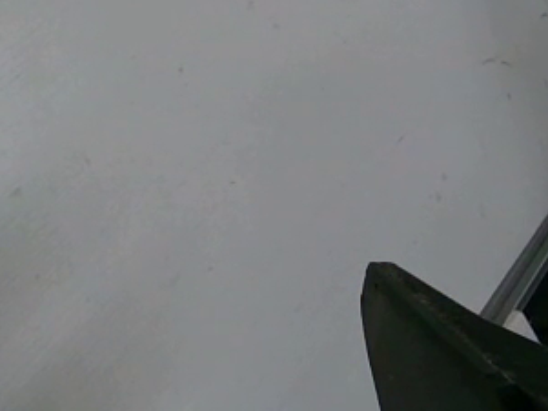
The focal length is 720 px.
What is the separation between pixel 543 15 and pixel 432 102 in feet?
0.52

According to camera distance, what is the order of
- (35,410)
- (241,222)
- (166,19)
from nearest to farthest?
(35,410) → (166,19) → (241,222)

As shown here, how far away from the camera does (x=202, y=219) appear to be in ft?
1.34

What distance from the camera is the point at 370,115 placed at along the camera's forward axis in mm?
490

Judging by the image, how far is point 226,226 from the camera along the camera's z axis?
0.42 meters

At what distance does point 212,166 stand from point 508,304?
0.30m

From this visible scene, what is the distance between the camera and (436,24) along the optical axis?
530 millimetres

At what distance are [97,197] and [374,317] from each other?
0.25 metres

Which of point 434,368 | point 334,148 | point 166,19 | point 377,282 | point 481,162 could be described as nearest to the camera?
point 434,368

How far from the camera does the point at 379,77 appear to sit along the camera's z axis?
495mm

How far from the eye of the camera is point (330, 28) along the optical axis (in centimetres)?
46.7

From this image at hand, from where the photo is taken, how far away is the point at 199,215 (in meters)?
0.41

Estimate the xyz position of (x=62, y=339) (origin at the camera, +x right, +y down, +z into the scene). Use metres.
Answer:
(-0.108, 0.069, 0.358)

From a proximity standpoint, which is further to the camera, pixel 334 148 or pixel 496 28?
pixel 496 28

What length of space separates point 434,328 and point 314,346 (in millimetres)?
362

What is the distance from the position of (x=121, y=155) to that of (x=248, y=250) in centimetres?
10.0

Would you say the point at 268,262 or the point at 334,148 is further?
the point at 334,148

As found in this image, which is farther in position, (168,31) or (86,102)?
(168,31)

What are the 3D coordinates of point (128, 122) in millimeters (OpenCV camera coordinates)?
(-79, -44, 379)

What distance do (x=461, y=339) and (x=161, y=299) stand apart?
306 millimetres

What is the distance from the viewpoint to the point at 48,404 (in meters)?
0.35

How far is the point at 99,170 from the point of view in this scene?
368 millimetres

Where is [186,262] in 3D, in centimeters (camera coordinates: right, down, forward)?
(-5.0, 3.3, 40.3)
